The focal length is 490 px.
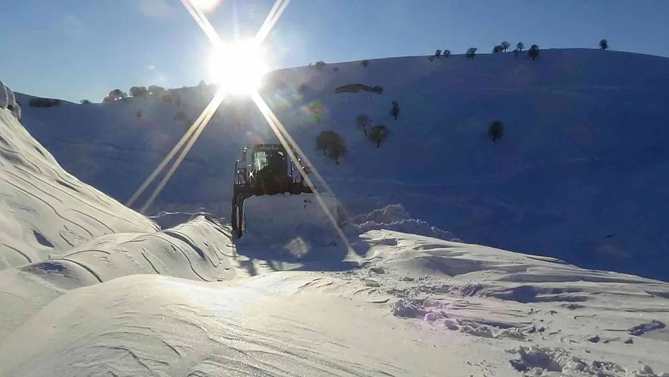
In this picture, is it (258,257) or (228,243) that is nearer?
(258,257)

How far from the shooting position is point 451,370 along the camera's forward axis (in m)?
3.34

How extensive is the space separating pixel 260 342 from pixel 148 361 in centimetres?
79

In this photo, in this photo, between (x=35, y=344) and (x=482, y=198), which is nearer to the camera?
(x=35, y=344)

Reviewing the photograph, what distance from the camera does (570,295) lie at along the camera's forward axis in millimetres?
5801

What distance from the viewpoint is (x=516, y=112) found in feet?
143

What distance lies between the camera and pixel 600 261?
1641 cm

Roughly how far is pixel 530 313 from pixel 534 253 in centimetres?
1363

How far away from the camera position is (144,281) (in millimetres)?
4559

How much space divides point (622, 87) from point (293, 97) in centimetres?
3461

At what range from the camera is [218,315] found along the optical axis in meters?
3.72

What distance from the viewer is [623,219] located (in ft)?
70.0

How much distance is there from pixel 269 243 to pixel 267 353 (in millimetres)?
8788

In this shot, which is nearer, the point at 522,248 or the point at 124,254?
the point at 124,254

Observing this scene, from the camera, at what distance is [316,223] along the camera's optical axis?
12375 millimetres

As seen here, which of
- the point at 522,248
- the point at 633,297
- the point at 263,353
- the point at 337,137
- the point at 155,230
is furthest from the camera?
the point at 337,137

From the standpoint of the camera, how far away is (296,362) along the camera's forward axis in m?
3.05

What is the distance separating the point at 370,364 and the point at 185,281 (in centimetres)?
290

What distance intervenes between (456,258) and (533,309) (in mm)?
2732

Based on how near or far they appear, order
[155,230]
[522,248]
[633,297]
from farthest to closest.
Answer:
[522,248] > [155,230] > [633,297]

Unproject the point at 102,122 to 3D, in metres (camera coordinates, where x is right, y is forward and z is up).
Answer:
(-21.61, 45.59, 6.13)

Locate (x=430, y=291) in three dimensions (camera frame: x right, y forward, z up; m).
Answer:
(1.23, 6.25, -1.31)

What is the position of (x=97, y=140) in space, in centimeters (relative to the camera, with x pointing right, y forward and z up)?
(-1922, 3972, 387)
